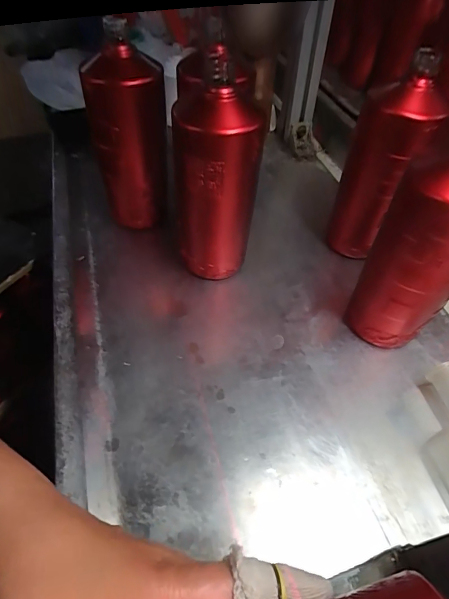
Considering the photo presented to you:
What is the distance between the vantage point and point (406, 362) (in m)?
0.385

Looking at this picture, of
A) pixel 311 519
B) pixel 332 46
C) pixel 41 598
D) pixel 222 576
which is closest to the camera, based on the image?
pixel 41 598

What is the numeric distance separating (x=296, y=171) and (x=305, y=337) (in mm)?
364

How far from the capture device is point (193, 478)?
0.300 metres

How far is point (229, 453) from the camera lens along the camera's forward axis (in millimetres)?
314

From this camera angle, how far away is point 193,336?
386mm

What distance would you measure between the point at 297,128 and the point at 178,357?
502mm

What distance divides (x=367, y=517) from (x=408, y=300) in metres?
0.183

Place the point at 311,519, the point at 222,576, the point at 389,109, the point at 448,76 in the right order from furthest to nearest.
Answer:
the point at 448,76, the point at 389,109, the point at 311,519, the point at 222,576

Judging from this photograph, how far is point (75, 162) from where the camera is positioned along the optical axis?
0.627m

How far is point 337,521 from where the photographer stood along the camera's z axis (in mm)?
285

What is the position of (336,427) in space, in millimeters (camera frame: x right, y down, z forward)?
(102, 115, 339)

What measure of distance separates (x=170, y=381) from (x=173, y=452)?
0.214ft

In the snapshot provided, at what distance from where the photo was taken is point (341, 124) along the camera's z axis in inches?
28.84

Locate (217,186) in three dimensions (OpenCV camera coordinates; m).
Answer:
(-0.006, -0.103, 0.341)

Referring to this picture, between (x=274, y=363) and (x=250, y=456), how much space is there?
0.095 metres

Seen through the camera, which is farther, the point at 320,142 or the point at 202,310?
the point at 320,142

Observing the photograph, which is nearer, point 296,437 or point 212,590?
point 212,590

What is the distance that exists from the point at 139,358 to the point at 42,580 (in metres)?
0.216

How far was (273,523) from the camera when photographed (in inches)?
11.06

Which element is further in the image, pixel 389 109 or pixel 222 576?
pixel 389 109

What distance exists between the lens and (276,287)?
0.429m

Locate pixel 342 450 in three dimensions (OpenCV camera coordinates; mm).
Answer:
(102, 131, 325)
